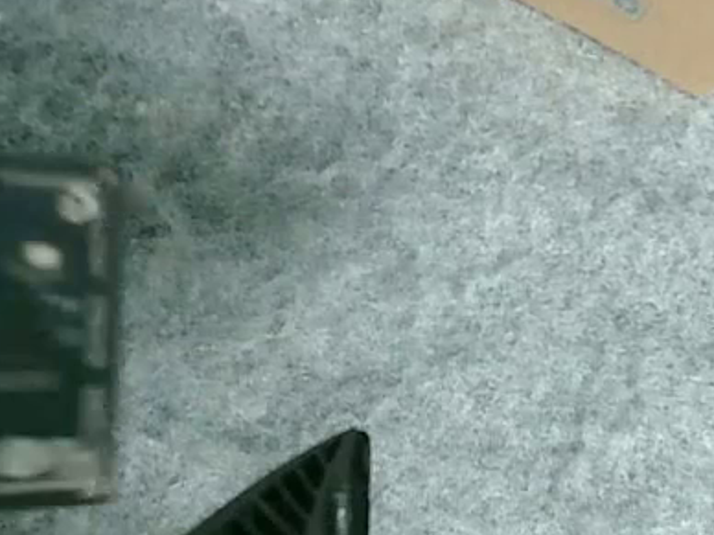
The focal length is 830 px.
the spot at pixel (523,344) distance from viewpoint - 23.1 cm
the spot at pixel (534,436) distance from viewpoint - 22.6 cm
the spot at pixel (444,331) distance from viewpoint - 22.9 cm
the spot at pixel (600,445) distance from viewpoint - 22.7 cm
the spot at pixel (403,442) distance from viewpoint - 22.3 cm
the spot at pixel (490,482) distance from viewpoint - 22.3 cm
